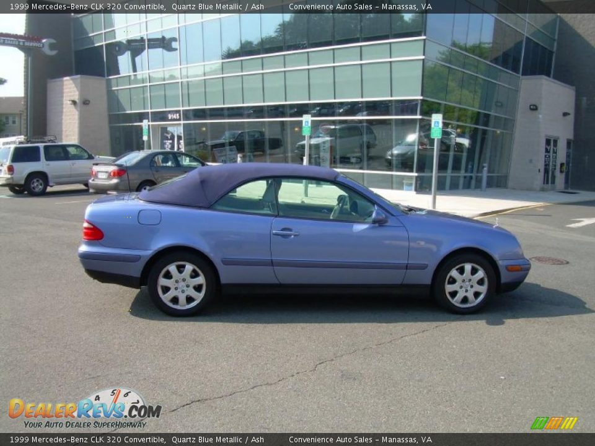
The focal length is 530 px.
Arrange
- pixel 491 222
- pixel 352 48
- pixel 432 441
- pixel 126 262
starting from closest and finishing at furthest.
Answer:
pixel 432 441 < pixel 126 262 < pixel 491 222 < pixel 352 48

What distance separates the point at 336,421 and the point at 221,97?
24849 mm

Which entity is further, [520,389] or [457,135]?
[457,135]

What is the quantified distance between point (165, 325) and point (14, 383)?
1523 mm

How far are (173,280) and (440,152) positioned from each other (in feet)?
56.9

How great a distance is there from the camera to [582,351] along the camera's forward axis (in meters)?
4.70

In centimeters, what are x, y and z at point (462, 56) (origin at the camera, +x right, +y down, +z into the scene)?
(667, -677, 2162)

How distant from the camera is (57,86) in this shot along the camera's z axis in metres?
35.2

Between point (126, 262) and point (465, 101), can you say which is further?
point (465, 101)

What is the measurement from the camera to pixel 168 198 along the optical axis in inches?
221

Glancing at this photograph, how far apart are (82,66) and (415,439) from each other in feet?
124

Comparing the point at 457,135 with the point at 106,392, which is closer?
the point at 106,392

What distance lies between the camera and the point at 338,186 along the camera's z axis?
5.63 m

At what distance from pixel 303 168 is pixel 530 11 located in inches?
1001

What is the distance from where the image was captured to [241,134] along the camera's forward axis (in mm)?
26062

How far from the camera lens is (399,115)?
20.1m

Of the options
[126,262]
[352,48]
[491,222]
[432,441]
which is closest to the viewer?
[432,441]

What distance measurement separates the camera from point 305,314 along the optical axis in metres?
5.62

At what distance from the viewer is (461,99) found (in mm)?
22000

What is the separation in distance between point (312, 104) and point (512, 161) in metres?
11.3

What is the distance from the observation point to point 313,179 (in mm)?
5648

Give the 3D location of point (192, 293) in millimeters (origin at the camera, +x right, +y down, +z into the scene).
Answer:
(-1053, 712, 5352)

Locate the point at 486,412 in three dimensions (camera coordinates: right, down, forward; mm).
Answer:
(1276, 1276, 3596)
